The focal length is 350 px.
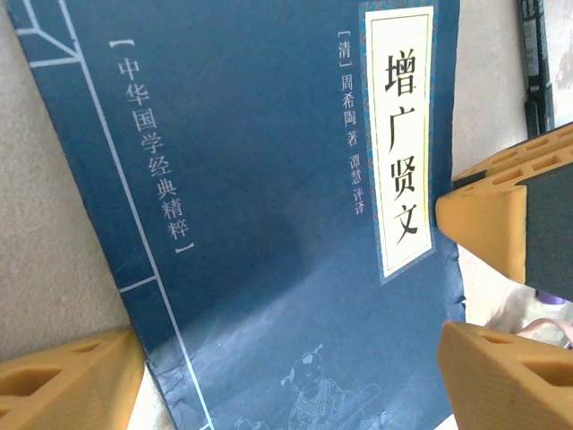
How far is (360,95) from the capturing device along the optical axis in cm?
10.9

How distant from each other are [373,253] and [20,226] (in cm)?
10.6

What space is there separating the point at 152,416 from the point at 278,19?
4.54 inches

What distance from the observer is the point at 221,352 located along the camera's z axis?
10.0 centimetres

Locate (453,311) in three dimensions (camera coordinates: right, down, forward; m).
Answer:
(0.084, 0.048, 0.170)

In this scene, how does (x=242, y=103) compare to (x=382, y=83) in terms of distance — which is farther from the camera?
(x=382, y=83)

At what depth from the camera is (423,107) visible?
0.13m

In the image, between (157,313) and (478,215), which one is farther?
(478,215)

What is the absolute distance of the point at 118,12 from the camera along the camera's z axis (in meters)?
0.07

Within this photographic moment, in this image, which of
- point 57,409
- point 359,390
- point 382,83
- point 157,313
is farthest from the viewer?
point 359,390

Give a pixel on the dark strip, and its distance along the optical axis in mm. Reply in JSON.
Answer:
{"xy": [533, 63], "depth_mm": 181}

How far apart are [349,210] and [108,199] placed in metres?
0.07

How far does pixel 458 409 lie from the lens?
84 millimetres

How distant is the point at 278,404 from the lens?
0.12m

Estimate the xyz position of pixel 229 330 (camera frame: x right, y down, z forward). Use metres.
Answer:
(-0.015, 0.034, 0.100)

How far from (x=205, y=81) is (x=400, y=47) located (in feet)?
0.22

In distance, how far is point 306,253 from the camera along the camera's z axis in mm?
111

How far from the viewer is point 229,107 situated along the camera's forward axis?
8.8 cm
